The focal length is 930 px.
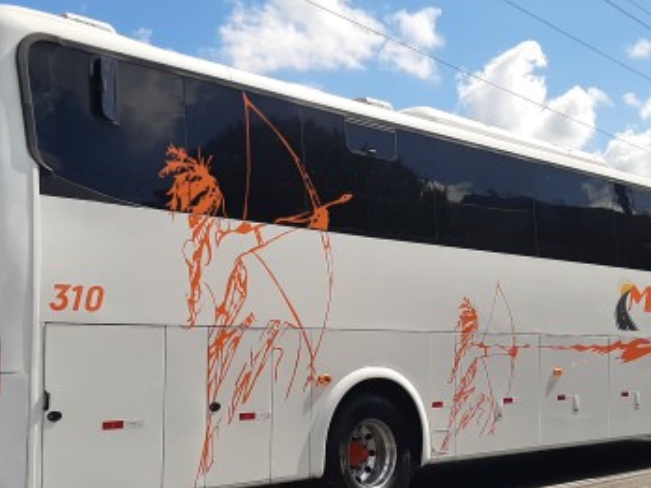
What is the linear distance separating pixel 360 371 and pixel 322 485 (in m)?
1.03

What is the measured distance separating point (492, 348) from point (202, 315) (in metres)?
3.62

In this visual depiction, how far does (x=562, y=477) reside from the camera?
35.8 feet

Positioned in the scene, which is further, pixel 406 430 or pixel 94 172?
pixel 406 430

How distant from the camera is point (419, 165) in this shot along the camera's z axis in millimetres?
9014

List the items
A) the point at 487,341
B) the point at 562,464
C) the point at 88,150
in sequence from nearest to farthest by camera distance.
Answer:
the point at 88,150 < the point at 487,341 < the point at 562,464

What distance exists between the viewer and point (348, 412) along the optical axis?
313 inches

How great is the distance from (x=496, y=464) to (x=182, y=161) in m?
7.44

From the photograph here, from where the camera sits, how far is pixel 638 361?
37.8 feet

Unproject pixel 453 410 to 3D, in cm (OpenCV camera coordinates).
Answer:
(124, 160, 893)

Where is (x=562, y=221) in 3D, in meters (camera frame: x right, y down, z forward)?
(2.67, -0.25, 10.64)

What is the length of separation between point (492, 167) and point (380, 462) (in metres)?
3.41

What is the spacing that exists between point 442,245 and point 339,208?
1402 millimetres

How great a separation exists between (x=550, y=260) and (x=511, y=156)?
4.12ft

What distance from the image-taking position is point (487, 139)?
9.96 m

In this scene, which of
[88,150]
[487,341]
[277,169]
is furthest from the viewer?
[487,341]

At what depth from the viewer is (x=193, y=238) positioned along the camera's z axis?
702 centimetres

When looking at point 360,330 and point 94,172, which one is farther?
point 360,330

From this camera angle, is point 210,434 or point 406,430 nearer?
point 210,434

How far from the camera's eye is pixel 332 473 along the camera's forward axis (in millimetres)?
7798

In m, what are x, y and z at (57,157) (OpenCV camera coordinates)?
(-1.80, -0.57, 6.33)

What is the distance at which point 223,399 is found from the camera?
706cm

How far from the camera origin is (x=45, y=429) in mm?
6002
